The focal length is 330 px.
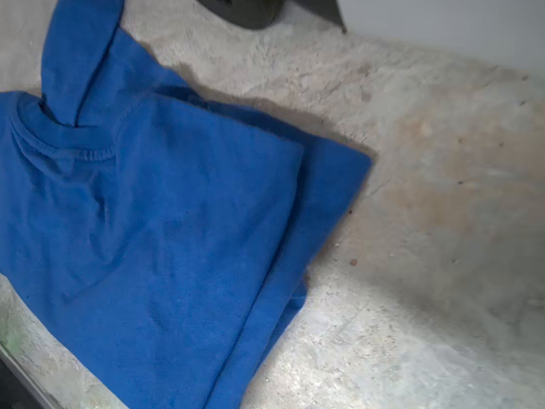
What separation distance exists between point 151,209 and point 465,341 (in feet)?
0.60

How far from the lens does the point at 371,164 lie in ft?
0.60

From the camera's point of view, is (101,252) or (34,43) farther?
(34,43)

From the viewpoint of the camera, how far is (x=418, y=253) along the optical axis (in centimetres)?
16.9

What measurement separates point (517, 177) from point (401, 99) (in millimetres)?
62

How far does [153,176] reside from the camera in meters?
0.20

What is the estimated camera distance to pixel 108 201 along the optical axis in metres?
0.22

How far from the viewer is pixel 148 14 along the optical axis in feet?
0.82

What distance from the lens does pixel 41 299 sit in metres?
0.24

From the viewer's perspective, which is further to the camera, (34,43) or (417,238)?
(34,43)

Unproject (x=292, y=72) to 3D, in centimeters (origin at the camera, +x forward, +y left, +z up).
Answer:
(20.5, -1.0, 7.0)

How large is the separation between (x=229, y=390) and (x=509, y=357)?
13.7 cm

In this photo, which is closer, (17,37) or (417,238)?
(417,238)

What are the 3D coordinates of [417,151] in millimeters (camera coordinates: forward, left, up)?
(175, -71, 23)

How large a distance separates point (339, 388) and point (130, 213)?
0.16 meters

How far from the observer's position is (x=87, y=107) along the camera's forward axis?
24.9 centimetres

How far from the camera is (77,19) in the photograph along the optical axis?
26.2 cm

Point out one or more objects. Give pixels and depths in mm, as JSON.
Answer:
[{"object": "folded blue shirt", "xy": [148, 212], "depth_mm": 205}]
